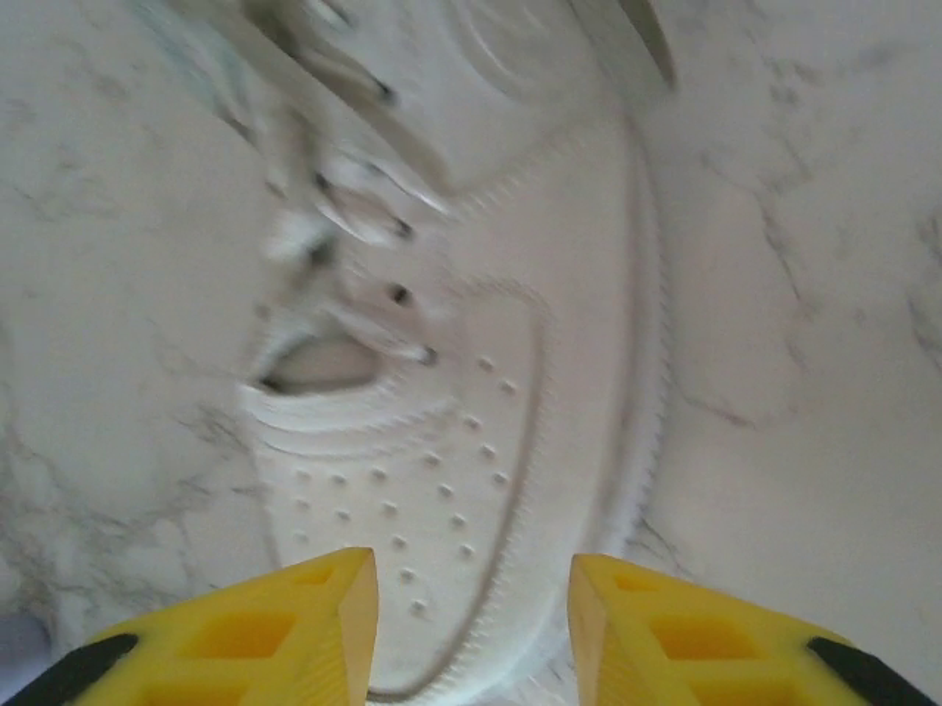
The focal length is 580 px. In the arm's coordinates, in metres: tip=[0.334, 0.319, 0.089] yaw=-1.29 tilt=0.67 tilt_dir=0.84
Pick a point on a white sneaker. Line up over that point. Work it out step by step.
White sneaker: pixel (452, 396)
Where the gripper would land: (538, 542)
Gap right in the picture ≈ -0.013 m
Gap up in the picture ≈ 0.031 m
Picture right, in the arm's axes = (cos(yaw), sin(yaw)) = (cos(-1.29), sin(-1.29)) = (0.277, -0.961)
Picture up, in the arm's axes = (-sin(yaw), cos(yaw)) = (0.961, 0.277)
Move = gap right · picture right + gap up · picture up = -0.013 · (0.277, -0.961) + 0.031 · (0.961, 0.277) = (0.026, 0.021) m
Goal = tip + move = (0.334, 0.319) + (0.026, 0.021) = (0.360, 0.340) m
Distance to move = √(0.026² + 0.021²) = 0.033 m
Lined up already (within 0.02 m)? 0.033 ≥ 0.02, so no
